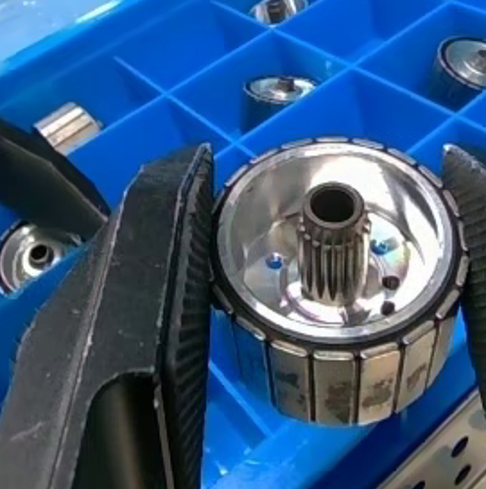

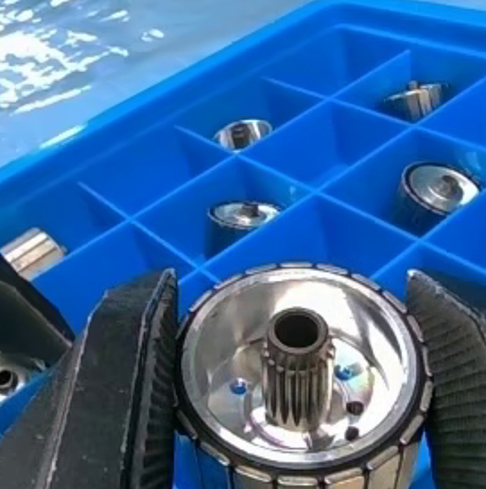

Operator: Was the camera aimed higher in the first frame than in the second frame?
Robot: No
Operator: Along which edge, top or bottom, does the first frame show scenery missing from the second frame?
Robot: Bottom
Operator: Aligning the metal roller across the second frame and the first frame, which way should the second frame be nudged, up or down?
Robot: Up
